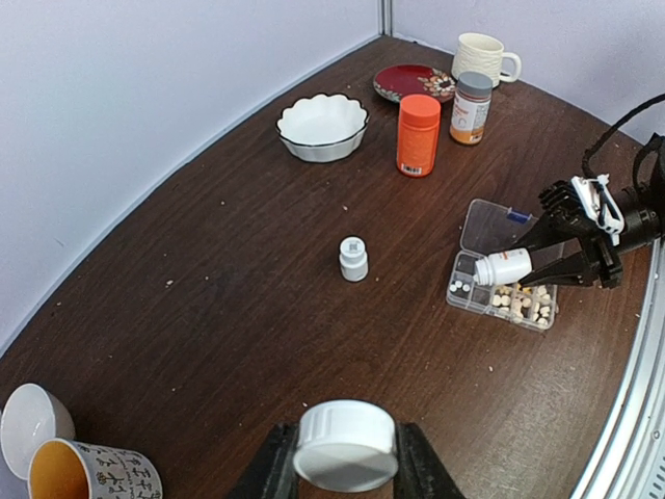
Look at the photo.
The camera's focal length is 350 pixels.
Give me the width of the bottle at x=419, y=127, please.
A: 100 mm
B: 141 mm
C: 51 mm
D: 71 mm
C
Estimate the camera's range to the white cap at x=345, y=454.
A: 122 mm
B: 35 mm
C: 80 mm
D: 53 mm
C
